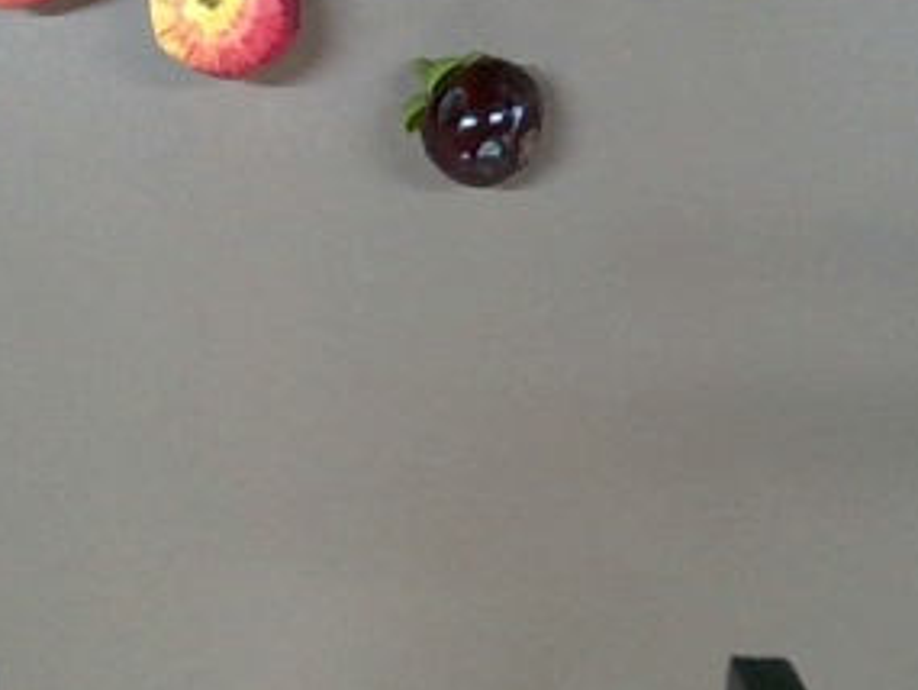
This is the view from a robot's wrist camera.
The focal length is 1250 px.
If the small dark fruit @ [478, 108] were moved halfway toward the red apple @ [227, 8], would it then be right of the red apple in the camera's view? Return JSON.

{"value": "yes"}

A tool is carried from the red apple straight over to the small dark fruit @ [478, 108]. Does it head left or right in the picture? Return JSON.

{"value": "right"}

